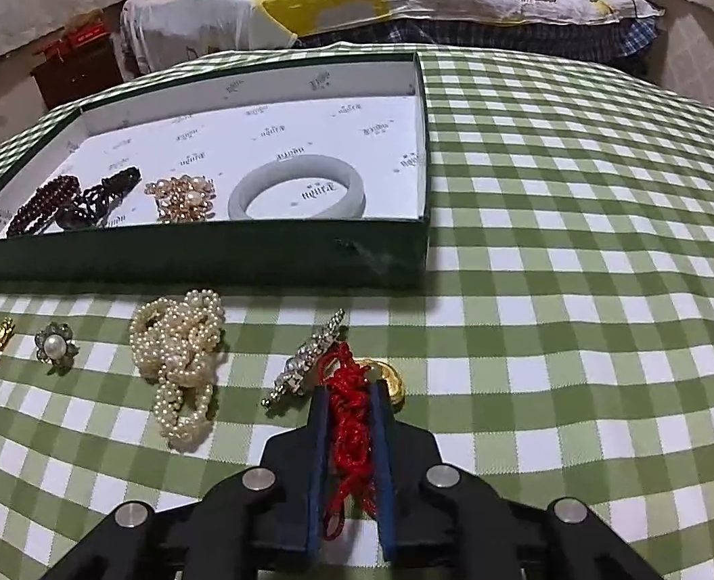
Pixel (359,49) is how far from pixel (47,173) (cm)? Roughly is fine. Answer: 39
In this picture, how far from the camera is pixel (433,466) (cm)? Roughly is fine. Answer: 8
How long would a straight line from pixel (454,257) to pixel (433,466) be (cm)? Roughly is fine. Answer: 11
